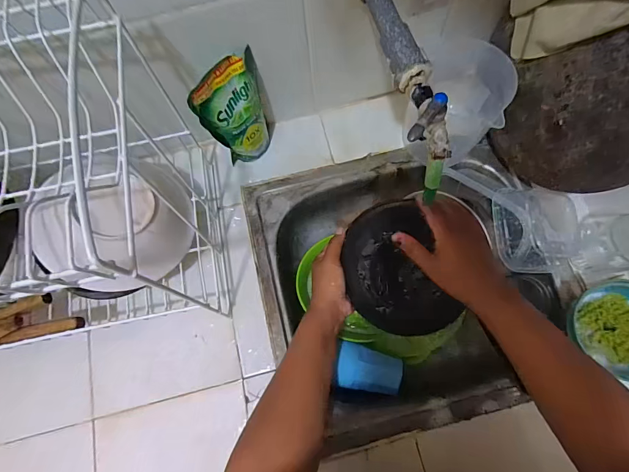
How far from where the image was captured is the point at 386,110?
1.863 ft

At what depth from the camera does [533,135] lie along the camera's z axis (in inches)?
16.97

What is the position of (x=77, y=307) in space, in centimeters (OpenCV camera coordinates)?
(-31.4, 9.4, 47.1)

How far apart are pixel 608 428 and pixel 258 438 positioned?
0.32 metres

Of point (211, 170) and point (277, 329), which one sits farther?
point (211, 170)

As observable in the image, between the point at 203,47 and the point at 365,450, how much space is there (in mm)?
556

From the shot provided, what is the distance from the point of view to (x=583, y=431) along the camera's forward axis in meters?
0.31

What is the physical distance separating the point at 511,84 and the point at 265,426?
0.50 metres

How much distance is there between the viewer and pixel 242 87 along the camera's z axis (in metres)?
0.44

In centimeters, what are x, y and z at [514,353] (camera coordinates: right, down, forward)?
(19.7, 11.5, 33.2)

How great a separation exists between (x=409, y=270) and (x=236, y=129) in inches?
11.62

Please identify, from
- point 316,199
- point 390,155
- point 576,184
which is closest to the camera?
point 576,184

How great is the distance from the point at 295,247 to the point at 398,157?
0.757 ft

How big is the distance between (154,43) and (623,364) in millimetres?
667

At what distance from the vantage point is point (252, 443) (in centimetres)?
34.0

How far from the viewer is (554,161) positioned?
1.365ft

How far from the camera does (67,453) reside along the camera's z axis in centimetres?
44.7

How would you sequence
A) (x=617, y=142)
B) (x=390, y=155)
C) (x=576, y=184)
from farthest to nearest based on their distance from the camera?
1. (x=390, y=155)
2. (x=576, y=184)
3. (x=617, y=142)

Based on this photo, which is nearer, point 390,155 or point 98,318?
point 98,318

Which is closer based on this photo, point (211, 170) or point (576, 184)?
point (576, 184)

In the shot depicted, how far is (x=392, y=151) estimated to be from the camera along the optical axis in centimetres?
54.9

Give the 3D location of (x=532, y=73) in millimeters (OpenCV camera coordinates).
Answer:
(266, -198, 413)

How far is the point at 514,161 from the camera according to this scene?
478 millimetres
